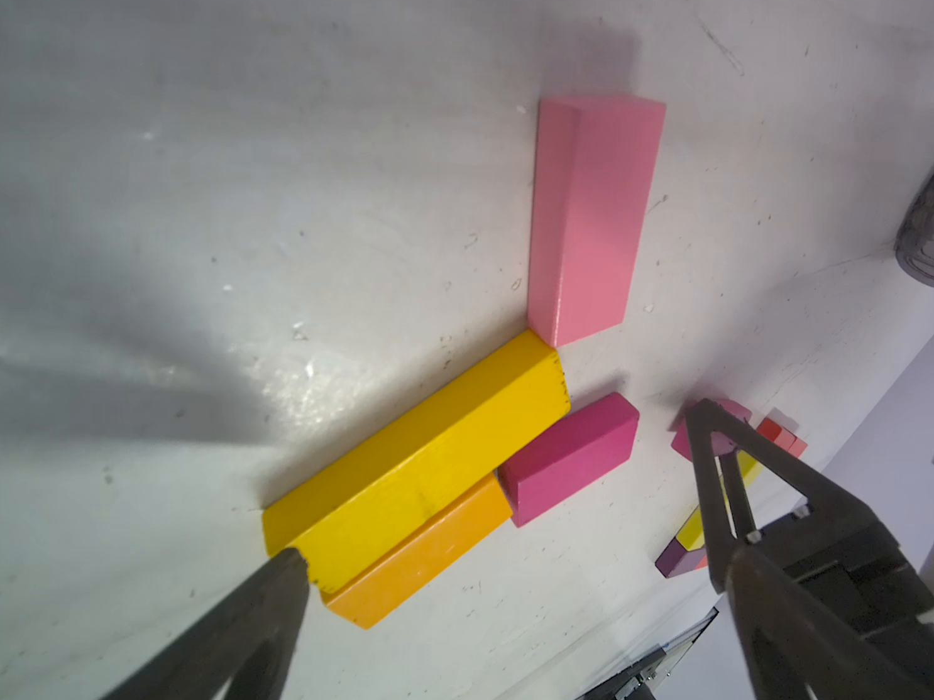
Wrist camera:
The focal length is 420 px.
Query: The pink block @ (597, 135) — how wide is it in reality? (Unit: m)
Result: 0.030
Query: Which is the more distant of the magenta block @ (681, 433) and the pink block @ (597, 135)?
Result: magenta block
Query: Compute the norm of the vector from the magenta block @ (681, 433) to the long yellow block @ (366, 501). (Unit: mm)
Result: 183
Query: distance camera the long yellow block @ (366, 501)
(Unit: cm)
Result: 11.2
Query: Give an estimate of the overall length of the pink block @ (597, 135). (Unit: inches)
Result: 2.4
